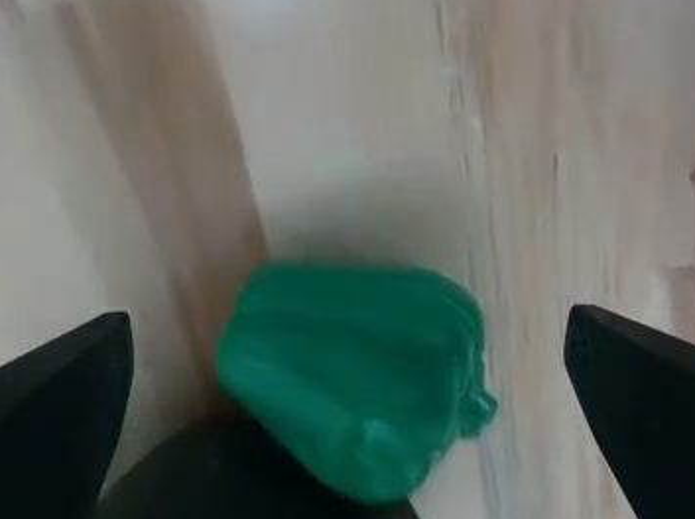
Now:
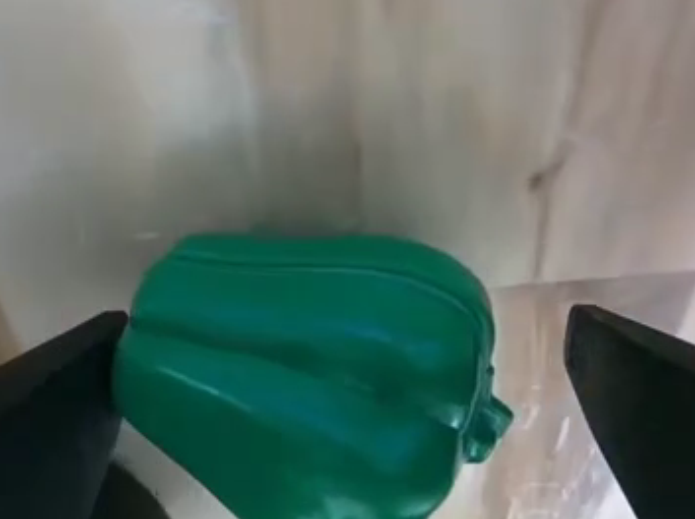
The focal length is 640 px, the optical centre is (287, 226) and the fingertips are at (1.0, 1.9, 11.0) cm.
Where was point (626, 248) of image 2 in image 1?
out of view
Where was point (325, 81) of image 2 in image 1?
[532, 115]
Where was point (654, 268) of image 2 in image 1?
out of view
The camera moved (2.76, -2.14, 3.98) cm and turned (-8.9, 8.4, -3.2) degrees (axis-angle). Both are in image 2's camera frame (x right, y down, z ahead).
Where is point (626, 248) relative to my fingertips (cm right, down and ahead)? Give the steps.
Match in image 1: out of view, so can't triangulate
Depth by eye ≈ 11.6 cm
Right of the camera = (x − centre x) × depth / focal length = (626 − 287) × 11.6 / 640 = 6.1 cm
Down from the camera = (y − centre y) × depth / focal length = (248 − 226) × 11.6 / 640 = 0.4 cm
Offset = (right, down, depth) − fingertips = (6.1, 0.4, 11.6) − (1.0, 1.9, 11.0) = (5.1, -1.5, 0.6) cm
Is that point where the fingertips would close? no
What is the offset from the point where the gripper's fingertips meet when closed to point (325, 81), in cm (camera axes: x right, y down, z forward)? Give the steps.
Match in image 1: (532, 115)
Lens distortion: small
Without the rotation = (532, 115) rotated by (8.9, -8.4, 3.2) degrees = (445, 28)
Parallax in x = 445 − 325 = 120 px
Pixels from centre = 445 − 287 = 158 px
Depth = (focal length × move right − pixels from centre × move ahead) / parallax = (640 × 2.76 − 158 × 3.98) / 120 = (1766.4 − 628.84) / 120 = 1137.56 / 120 = 9.5 cm
Right of the camera = (x − centre x) × depth / focal length = (325 − 287) × 9.5 / 640 = 0.6 cm
Down from the camera = (y − centre y) × depth / focal length = (81 − 226) × 9.5 / 640 = -2.2 cm
Offset = (right, down, depth) − fingertips = (0.6, -2.2, 9.5) − (1.0, 1.9, 11.0) = (-0.4, -4.1, -1.5) cm
Is that point where the fingertips would close? no
